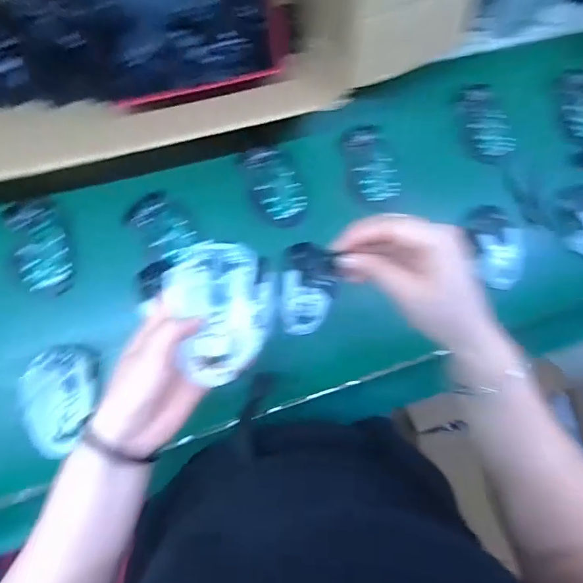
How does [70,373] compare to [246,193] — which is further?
[246,193]

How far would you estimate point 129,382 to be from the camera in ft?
1.017

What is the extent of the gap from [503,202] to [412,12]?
0.283m

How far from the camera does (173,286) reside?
0.345m

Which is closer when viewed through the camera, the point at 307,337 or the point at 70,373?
the point at 70,373

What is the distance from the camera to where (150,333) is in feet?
1.048

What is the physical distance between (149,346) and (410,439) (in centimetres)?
31.6

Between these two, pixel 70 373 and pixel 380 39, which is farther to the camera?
pixel 380 39

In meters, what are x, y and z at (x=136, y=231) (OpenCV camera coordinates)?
(-0.193, -0.075, 0.528)

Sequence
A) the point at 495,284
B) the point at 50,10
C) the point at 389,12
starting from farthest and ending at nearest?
1. the point at 495,284
2. the point at 389,12
3. the point at 50,10

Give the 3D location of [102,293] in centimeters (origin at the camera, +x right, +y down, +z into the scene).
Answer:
(-23.2, 0.3, 52.1)

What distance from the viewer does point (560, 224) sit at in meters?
0.622

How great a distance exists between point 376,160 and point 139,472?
479 mm

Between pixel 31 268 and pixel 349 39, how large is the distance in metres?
0.494

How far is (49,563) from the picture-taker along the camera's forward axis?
281mm

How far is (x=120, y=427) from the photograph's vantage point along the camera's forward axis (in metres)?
0.303

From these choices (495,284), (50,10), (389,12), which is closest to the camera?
(50,10)

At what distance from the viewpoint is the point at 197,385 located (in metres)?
0.336

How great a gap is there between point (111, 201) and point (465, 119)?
0.500 meters

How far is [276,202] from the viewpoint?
554 mm

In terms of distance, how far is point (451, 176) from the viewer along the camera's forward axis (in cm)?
60.0

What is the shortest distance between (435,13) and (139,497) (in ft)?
2.009

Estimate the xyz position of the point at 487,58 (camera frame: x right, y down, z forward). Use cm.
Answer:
(29.3, -34.8, 63.4)
